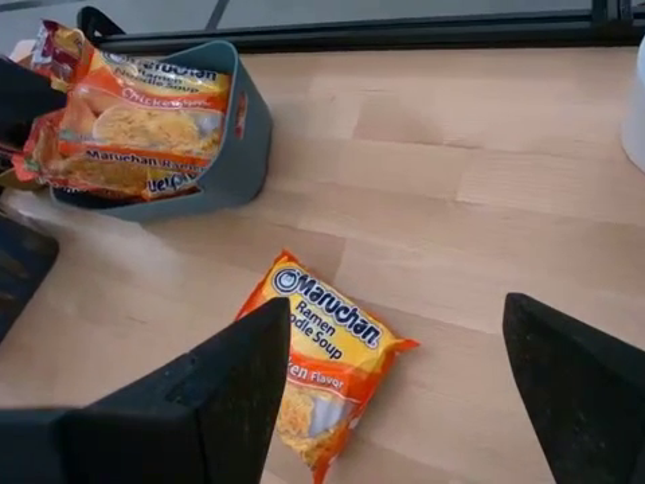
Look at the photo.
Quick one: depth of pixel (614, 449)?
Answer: 0.064 meters
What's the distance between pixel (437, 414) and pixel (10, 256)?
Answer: 0.466 meters
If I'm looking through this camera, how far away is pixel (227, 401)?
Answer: 0.065 meters
